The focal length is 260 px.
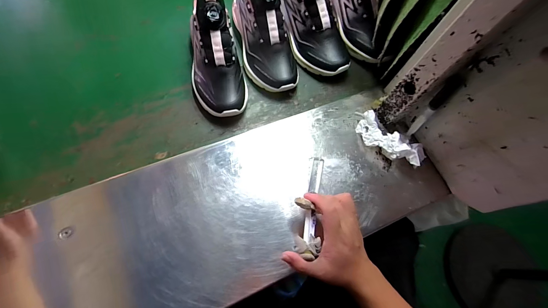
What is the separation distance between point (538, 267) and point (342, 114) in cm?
102.7

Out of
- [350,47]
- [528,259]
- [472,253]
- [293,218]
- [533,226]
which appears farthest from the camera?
[472,253]

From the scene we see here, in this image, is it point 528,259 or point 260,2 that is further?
point 528,259

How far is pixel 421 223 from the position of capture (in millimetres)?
952

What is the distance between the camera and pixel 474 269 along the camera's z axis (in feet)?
3.460

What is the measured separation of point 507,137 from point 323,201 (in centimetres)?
24.1

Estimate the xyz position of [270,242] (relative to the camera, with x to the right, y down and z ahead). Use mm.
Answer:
(-6, 130, 388)

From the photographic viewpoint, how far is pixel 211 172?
420 millimetres

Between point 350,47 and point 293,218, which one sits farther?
point 350,47

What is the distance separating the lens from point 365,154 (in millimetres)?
462

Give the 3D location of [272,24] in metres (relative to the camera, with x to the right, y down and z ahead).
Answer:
(-0.003, -0.230, 0.468)

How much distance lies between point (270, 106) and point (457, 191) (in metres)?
0.353

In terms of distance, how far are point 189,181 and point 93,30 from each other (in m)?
0.381

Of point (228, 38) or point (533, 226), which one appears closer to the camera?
point (228, 38)

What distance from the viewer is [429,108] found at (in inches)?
15.99

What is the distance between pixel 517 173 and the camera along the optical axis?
345 millimetres

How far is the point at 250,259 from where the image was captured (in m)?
0.377

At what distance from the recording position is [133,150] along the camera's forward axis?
45.1 cm

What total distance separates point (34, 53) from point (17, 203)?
283 millimetres

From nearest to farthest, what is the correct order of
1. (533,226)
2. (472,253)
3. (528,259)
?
1. (533,226)
2. (528,259)
3. (472,253)

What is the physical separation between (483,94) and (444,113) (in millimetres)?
67

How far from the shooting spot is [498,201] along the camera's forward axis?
37.7cm

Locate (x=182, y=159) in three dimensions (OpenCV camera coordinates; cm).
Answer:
(-14.5, 0.8, 41.8)
